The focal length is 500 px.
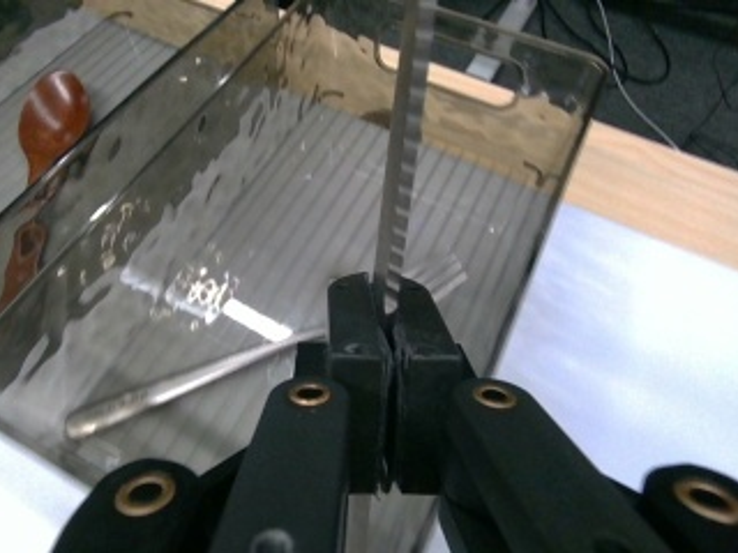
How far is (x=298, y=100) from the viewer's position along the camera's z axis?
0.298m

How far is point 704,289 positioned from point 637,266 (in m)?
0.032

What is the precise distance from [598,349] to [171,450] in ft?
0.661

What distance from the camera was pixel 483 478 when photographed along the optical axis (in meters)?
0.062

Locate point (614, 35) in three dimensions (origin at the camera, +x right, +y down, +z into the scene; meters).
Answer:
(0.685, -0.678, 1.469)

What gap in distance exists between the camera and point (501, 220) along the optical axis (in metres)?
0.284

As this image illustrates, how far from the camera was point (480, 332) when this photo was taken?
24.8 cm

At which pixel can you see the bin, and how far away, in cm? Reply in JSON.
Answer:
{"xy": [526, 58], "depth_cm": 25.5}

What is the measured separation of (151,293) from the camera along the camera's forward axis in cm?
23.8

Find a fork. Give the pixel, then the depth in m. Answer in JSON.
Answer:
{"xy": [261, 355], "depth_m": 0.237}

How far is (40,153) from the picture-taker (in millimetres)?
270

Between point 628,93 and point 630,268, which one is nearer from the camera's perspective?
point 630,268

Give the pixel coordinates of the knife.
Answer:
(404, 148)

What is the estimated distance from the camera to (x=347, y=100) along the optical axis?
31.5 cm

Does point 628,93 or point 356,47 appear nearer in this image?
point 356,47

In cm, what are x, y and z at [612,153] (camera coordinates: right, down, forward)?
(14.2, -7.3, 30.7)

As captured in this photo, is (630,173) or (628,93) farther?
(628,93)

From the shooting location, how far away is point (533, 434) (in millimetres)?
64

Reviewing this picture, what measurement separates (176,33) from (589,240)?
0.297 metres

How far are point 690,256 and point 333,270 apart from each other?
0.607 feet
